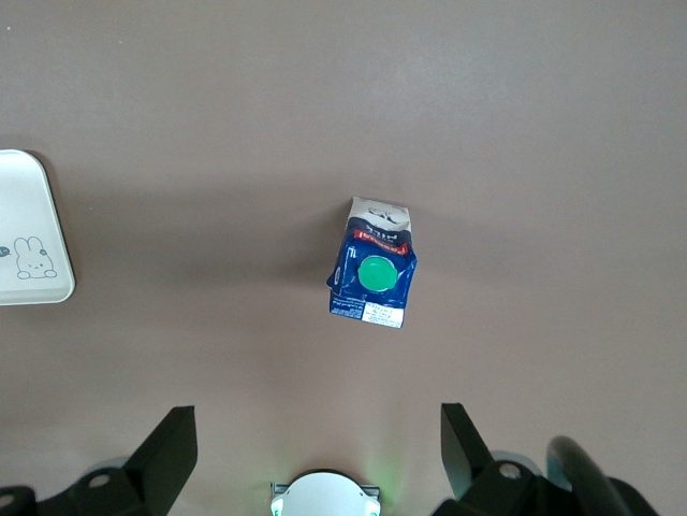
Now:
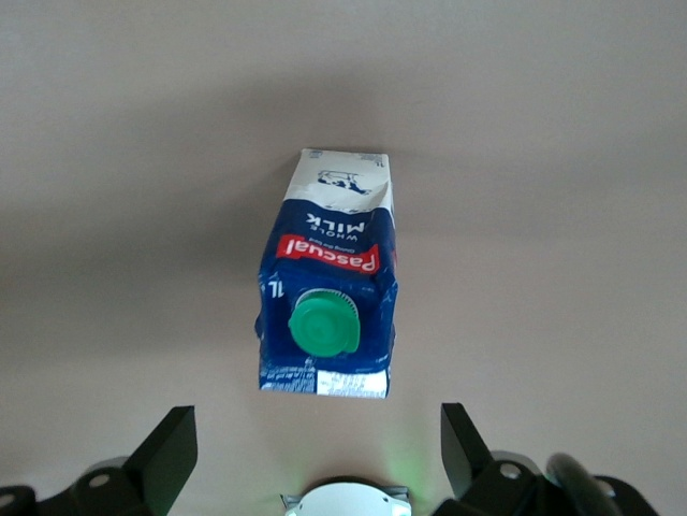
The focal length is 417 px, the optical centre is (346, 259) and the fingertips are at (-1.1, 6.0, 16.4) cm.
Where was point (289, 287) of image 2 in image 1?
[359, 253]
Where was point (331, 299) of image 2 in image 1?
[382, 261]
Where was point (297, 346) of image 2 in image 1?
[360, 283]
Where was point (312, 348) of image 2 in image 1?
[368, 285]
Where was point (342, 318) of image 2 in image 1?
[388, 270]
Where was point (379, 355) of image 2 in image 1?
[401, 299]
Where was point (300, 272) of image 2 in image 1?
[366, 246]
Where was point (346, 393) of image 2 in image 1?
[379, 321]
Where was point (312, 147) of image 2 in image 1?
[360, 197]
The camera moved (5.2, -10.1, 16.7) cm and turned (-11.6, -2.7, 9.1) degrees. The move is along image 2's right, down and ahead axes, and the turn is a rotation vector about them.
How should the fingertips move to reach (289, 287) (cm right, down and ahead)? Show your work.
In image 1: (359, 253)
Lens distortion: small
With the camera's turn undone = (359, 253) rotated by (11.6, 2.7, -9.1) degrees = (371, 164)
Disparity in y = 164 − 287 = -123 px
Pixels from centre = 164 − 259 = -95 px
Depth = (focal length × move down − pixels from centre × move ahead) ÷ disparity = (417 × (-10.1) − (-95) × 16.7) ÷ (-123) = (-4211.7 − (-1586.5)) ÷ (-123) = -2625.2 ÷ (-123) = 21.3 cm
Right of the camera = (x − centre x) × depth ÷ focal length = (289 − 346) × 21.3 ÷ 417 = -2.9 cm
Down from the camera = (y − centre y) × depth ÷ focal length = (287 − 259) × 21.3 ÷ 417 = 1.4 cm
Offset = (right, down, depth) − fingertips = (-2.9, 1.4, 21.3) − (-1.1, 6.0, 16.4) = (-1.8, -4.6, 4.9) cm
Would closing now pinch that exact spot? no
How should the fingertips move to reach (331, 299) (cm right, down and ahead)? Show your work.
In image 1: (382, 261)
Lens distortion: small
With the camera's turn undone = (382, 261) rotated by (11.6, 2.7, -9.1) degrees = (396, 168)
Disparity in y = 168 − 299 = -131 px
Pixels from centre = 168 − 259 = -91 px
Depth = (focal length × move down − pixels from centre × move ahead) ÷ disparity = (417 × (-10.1) − (-91) × 16.7) ÷ (-131) = (-4211.7 − (-1519.7)) ÷ (-131) = -2692 ÷ (-131) = 20.5 cm
Right of the camera = (x − centre x) × depth ÷ focal length = (331 − 346) × 20.5 ÷ 417 = -0.7 cm
Down from the camera = (y − centre y) × depth ÷ focal length = (299 − 259) × 20.5 ÷ 417 = 2.0 cm
Offset = (right, down, depth) − fingertips = (-0.7, 2.0, 20.5) − (-1.1, 6.0, 16.4) = (0.4, -4.0, 4.1) cm
Would closing now pinch that exact spot? no
